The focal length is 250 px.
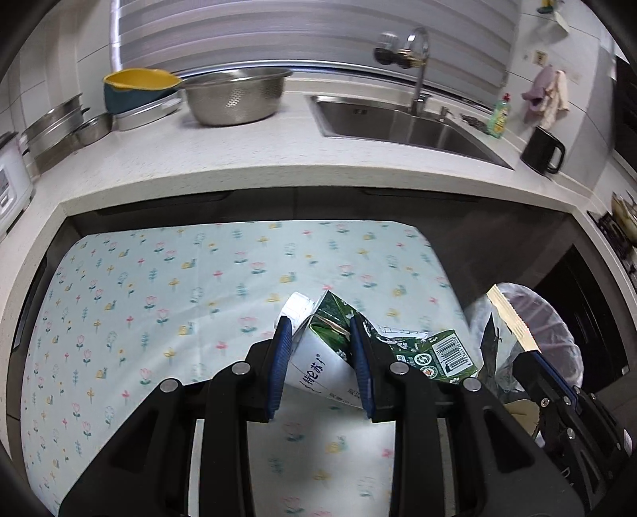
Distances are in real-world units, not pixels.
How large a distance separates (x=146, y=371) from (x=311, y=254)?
0.251m

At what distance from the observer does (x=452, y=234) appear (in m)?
0.542

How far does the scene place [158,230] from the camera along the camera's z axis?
1.091 ft

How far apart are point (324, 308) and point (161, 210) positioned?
0.369m

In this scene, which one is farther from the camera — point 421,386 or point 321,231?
point 321,231

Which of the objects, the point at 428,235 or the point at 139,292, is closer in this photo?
the point at 139,292

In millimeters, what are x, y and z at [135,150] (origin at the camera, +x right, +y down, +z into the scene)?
(-402, -234, 384)

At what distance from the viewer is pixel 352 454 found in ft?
0.546

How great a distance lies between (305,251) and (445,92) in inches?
40.30

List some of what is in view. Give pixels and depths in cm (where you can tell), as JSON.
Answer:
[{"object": "bin", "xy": [553, 330]}, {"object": "crumpled green-and-white milk carton", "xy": [330, 353], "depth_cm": 11.0}, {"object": "floral tablecloth", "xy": [159, 302], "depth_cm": 25.2}, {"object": "sink", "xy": [398, 123], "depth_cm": 75.5}, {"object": "yellow-and-blue bowl", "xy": [135, 92]}, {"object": "white counter", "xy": [238, 158], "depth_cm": 34.9}]

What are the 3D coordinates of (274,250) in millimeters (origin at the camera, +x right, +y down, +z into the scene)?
(-59, -10, 320)

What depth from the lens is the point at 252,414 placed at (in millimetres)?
65

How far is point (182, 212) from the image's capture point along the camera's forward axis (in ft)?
1.185

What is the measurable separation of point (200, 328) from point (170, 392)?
0.198 meters

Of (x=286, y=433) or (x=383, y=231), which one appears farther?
(x=383, y=231)

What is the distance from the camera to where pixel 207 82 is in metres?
0.358

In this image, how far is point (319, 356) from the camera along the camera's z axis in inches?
4.48

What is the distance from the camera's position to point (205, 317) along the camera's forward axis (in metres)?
0.247
